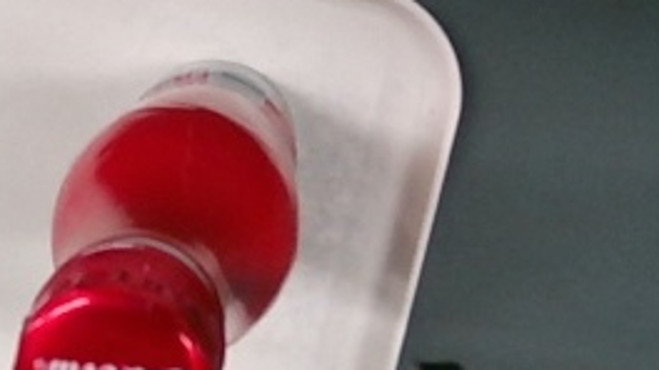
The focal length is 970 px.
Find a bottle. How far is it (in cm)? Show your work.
Pixel: (178, 201)
Opposite edges: (55, 211), (260, 314)
Span in the image = √((260 − 55)² + (314 − 211)²) = 229 px
Real span ≈ 4.0 cm
Distance = focal length × real span ÷ span in the image = 970 × 4.0 ÷ 229 = 16.9 cm
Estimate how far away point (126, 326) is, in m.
0.133
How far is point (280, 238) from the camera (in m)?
0.171
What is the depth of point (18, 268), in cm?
31.9
